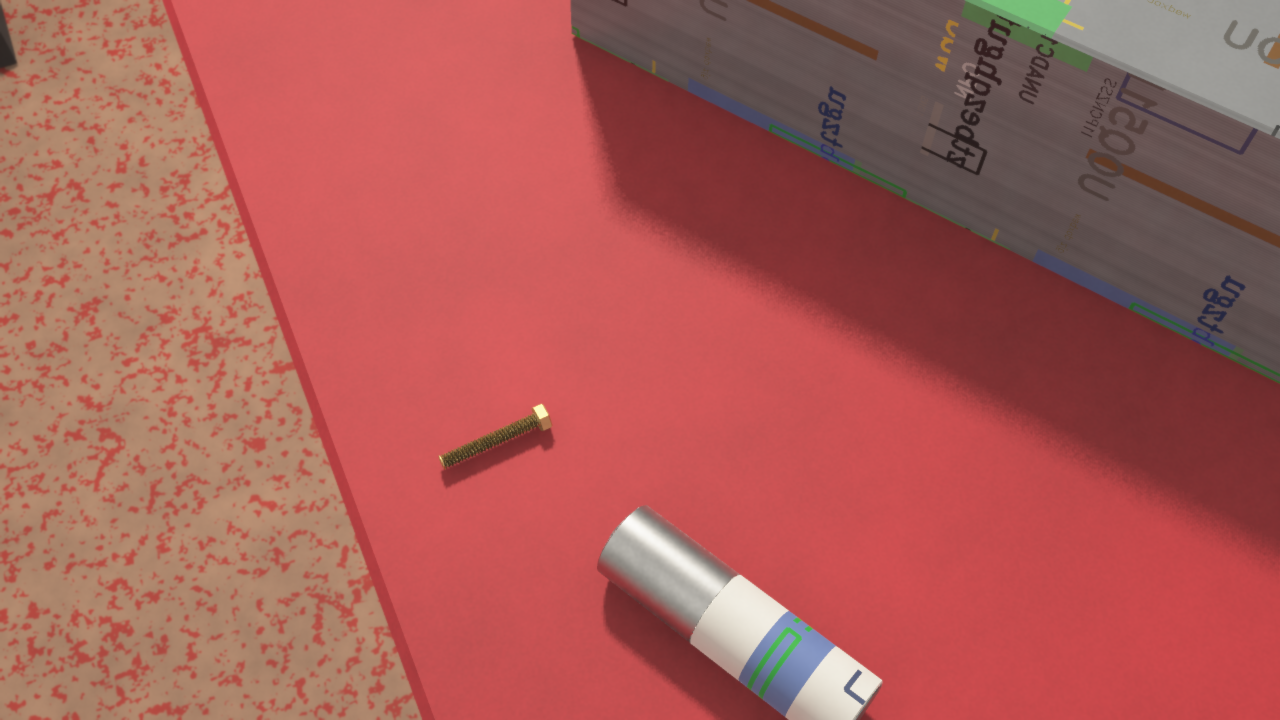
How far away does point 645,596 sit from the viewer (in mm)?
219

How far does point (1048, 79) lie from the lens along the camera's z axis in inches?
9.13

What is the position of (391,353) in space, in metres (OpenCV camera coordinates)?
(-0.049, -0.001, 0.255)

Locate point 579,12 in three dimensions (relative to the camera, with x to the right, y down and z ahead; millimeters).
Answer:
(-14, -78, 293)

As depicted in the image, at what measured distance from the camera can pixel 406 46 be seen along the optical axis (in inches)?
11.76

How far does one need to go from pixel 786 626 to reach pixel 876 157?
0.353ft

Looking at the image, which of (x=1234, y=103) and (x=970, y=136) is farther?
(x=970, y=136)

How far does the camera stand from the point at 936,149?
261 mm

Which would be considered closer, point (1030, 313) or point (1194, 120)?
point (1194, 120)

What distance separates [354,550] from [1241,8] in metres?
1.094

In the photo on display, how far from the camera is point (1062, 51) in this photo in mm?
226

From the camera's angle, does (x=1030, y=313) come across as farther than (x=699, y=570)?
Yes

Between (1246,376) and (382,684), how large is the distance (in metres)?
1.011

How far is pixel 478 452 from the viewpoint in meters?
0.242

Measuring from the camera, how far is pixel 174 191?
4.758ft

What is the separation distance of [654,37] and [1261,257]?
0.131 meters

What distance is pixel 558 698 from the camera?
22.0 cm
